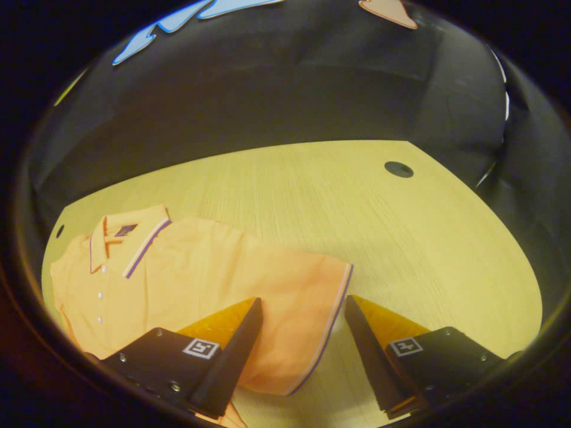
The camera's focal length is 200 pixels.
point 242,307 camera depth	0.113 meters.
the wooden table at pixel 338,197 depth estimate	0.224 meters.
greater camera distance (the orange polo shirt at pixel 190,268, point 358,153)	Point 358,153.
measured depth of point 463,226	0.169 meters.
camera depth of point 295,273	0.156 meters.
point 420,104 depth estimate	0.279 meters.
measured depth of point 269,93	0.263 meters.
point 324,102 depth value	0.289 meters.
